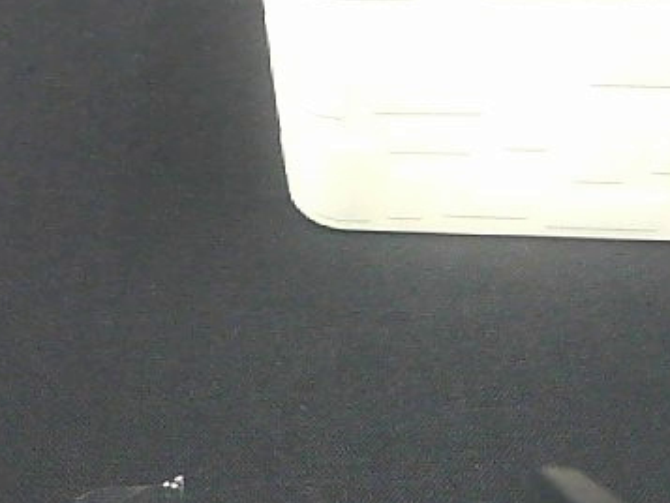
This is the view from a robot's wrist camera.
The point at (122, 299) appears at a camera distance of 0.435 m.
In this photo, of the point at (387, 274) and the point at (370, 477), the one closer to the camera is the point at (370, 477).
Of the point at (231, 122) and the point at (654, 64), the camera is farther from the point at (231, 122).
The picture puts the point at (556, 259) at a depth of 0.458 m.
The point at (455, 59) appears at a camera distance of 0.378 m.
